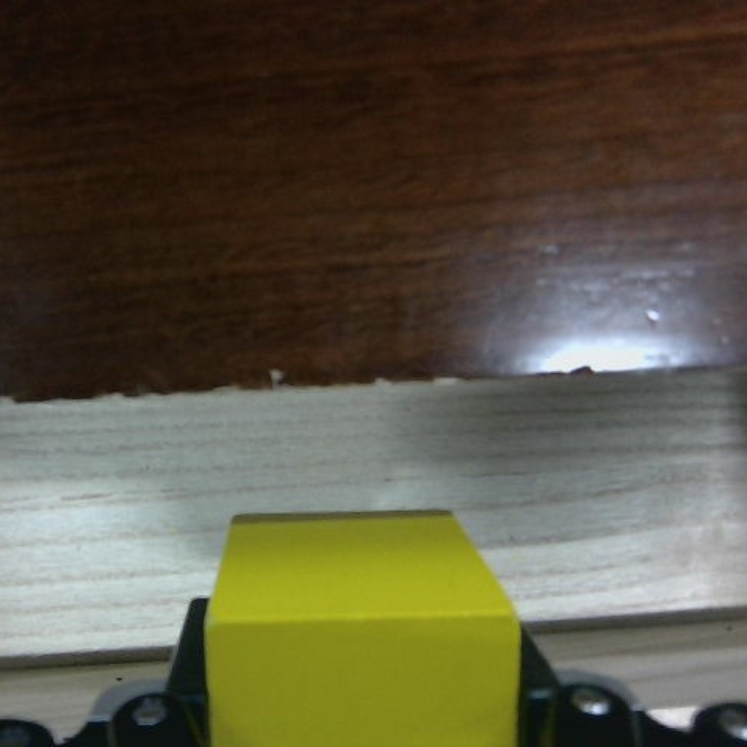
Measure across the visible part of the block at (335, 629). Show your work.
Actual span ≈ 4.9 cm
Edge pixels: (205, 629), (519, 629)
Span in the image = 519 - 205 = 314 px
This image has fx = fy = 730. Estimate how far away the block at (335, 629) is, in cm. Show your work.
Depth = focal length × actual span / span in the image = 730 × 4.9 / 314 = 11.4 cm
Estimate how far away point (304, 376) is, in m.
0.124
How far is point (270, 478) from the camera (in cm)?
22.3
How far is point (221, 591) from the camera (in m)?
0.123
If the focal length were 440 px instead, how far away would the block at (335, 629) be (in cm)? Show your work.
Depth = focal length × actual span / span in the image = 440 × 4.9 / 314 = 6.9 cm
